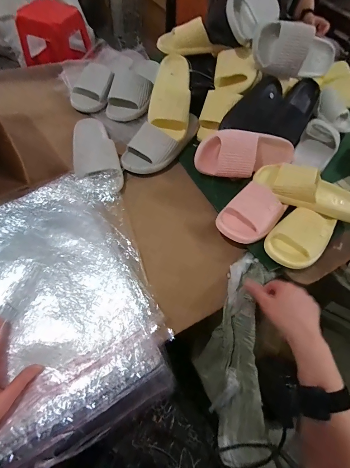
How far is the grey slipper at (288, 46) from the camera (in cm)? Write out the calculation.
Edges: (252, 50), (334, 50)
Actual size across the line of sight ≈ 21.9 cm
Size in pixels = 334 − 252 = 82 px
Focal length ≈ 250 px
Distance from the camera = focal length × actual size ÷ size in pixels = 250 × 21.9 ÷ 82 = 66.8 cm
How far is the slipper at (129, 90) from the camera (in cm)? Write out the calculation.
Edges: (141, 59), (124, 122)
Actual size across the line of sight ≈ 20.2 cm
Size in pixels = √((141 − 124)² + (122 − 59)²) = 65 px
Distance from the camera = focal length × actual size ÷ size in pixels = 250 × 20.2 ÷ 65 = 77.7 cm
